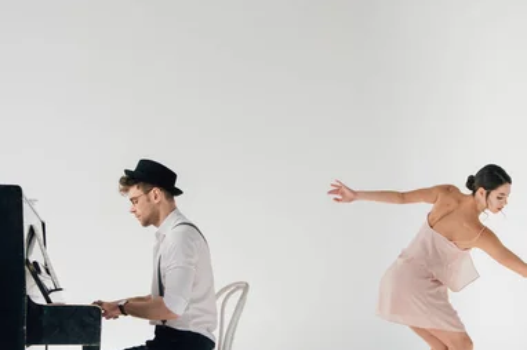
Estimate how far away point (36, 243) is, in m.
3.52
